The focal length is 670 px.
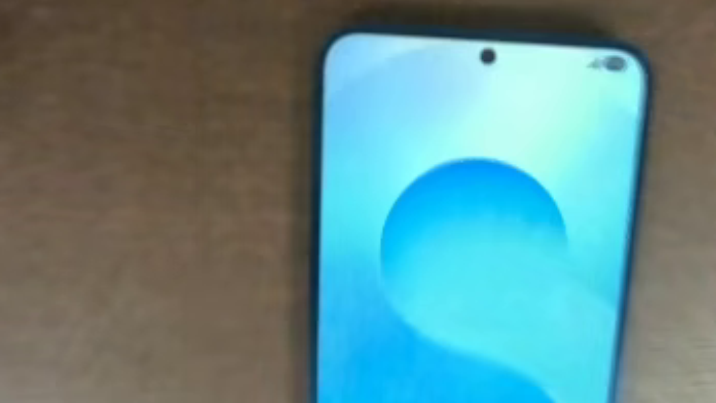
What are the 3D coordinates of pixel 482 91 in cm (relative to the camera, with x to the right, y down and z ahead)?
(2.8, -2.4, 14.7)

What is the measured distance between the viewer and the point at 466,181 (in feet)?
0.494

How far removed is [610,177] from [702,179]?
28 mm

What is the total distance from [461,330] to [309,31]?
0.078m

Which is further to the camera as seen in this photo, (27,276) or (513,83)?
(27,276)

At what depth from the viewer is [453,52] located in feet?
0.479

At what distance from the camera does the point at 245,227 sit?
0.541 feet

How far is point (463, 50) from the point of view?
14.6cm

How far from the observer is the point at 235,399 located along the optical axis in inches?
6.76

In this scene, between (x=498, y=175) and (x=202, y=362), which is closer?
(x=498, y=175)

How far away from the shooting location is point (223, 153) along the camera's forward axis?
0.534 ft

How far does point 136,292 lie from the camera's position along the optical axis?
0.556 ft

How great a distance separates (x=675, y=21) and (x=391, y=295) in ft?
0.305

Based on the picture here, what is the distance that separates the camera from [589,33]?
0.499 feet

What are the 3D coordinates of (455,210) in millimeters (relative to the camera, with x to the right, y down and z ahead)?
(23, 2, 152)

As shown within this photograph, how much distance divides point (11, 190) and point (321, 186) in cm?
7.3

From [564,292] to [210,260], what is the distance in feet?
0.279

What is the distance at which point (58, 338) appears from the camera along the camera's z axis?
17.2 centimetres

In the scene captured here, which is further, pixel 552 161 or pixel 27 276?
pixel 27 276

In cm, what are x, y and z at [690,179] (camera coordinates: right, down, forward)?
(8.2, -0.6, 15.5)

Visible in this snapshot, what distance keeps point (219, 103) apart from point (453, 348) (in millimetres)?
79
